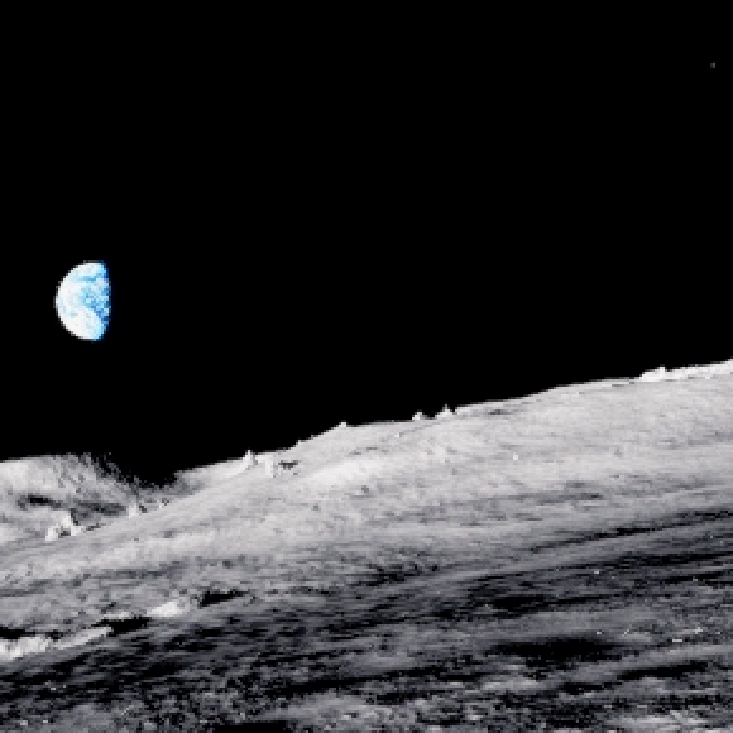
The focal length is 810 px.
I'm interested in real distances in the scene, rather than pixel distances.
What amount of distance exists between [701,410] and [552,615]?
70.3 m

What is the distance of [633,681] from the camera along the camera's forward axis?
11.7 ft

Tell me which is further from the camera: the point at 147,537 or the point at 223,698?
the point at 147,537

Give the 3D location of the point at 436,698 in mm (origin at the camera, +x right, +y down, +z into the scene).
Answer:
(371, 1835, 4189)

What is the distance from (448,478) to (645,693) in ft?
212

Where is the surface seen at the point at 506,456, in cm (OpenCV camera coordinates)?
(1241, 817, 6998)

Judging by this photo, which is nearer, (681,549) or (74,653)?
(681,549)

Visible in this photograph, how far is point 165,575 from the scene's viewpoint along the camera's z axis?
49985 mm

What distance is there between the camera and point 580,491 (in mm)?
50087

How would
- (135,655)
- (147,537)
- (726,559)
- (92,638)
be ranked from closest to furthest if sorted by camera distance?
(726,559)
(135,655)
(92,638)
(147,537)

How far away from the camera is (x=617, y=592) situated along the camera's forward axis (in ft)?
24.0

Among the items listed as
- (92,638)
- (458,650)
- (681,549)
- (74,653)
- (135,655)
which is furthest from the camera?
(92,638)

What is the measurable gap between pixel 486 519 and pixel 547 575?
3536 cm

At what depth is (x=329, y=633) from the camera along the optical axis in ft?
31.5

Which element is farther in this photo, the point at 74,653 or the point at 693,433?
the point at 693,433

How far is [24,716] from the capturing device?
24.4 feet

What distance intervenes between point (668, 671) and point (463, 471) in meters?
66.1

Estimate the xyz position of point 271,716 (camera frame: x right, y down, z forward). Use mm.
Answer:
(-580, 2136, 4738)

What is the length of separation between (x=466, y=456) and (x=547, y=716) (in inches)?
2799

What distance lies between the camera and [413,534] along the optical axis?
4643 centimetres

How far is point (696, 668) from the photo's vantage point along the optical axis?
139 inches

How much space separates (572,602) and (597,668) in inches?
133

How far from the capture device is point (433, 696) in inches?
168
